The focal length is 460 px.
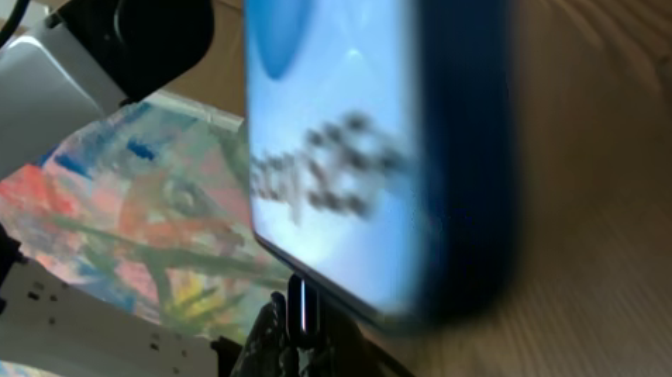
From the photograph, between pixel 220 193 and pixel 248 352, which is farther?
pixel 220 193

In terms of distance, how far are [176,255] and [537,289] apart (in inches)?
39.93

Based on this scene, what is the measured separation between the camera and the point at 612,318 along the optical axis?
0.292 m

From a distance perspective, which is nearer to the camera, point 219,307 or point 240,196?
point 240,196

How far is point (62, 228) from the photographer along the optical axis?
3.531ft

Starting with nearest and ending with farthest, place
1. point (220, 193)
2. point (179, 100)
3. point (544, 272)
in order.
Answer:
point (544, 272), point (179, 100), point (220, 193)

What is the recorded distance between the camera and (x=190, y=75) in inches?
32.37

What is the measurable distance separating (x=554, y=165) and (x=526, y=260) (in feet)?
0.245

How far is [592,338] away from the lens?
0.299 m

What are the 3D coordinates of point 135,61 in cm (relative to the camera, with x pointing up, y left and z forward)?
(6.7, 10.5, 22.7)

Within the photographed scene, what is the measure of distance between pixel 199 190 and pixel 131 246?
280mm

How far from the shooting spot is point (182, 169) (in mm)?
992

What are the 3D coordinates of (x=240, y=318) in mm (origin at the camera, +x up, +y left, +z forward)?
(-398, 295, 1393)

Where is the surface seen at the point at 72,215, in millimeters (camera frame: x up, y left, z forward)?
(-67, 639, 1051)

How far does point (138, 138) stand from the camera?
3.040ft

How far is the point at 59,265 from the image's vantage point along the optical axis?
3.814 ft

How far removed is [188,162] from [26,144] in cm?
75.1

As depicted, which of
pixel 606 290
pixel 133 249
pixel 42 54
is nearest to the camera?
pixel 42 54

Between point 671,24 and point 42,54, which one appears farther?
point 671,24

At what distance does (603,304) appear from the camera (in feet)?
0.979

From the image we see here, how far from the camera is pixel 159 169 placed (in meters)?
0.986

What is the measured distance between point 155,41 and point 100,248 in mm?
1075

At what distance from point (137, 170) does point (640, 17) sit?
0.923 metres
